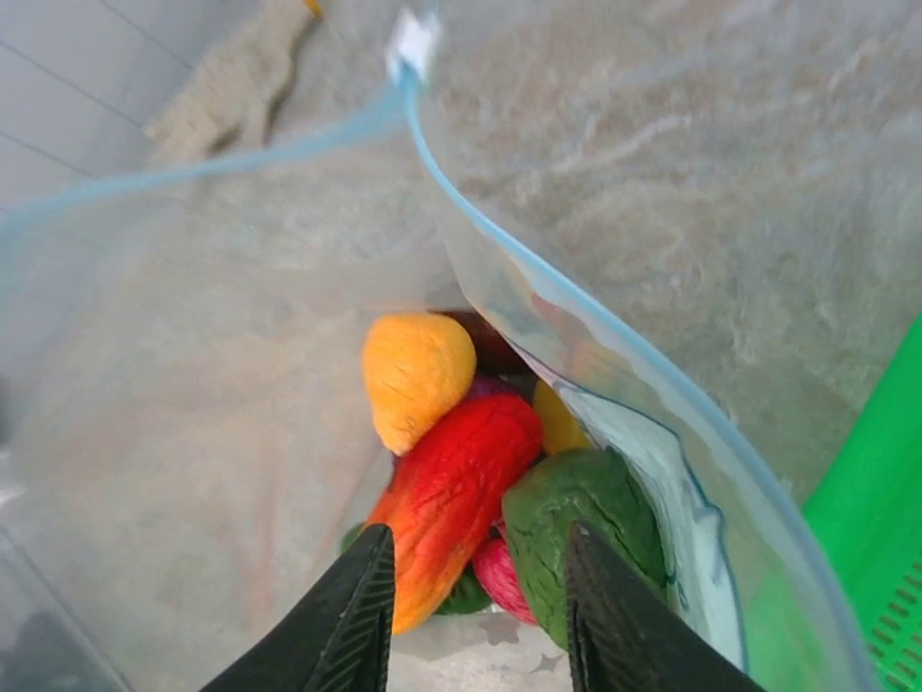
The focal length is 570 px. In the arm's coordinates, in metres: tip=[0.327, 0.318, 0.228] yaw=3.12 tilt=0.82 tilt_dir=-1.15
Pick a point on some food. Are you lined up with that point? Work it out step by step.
Food: pixel (418, 353)
Where the gripper would land if lowered straight down: (613, 527)
Offset right in the image ≈ -0.082 m
Offset up in the image ≈ 0.071 m
Image right, in the arm's axes = (cos(yaw), sin(yaw)) = (cos(3.12), sin(3.12)) = (-1.000, 0.022)
Image up, in the arm's axes = (-sin(yaw), cos(yaw)) = (-0.022, -1.000)
Move = offset right * image right + offset up * image up = -0.082 * (-1.000, 0.022) + 0.071 * (-0.022, -1.000) = (0.080, -0.073) m
Target = tip + move = (0.327, 0.318) + (0.080, -0.073) = (0.407, 0.245) m
Length of the move = sqrt(0.080^2 + (-0.073)^2) = 0.108 m
Lined up (within 0.02 m)? 0.108 >= 0.02, so no
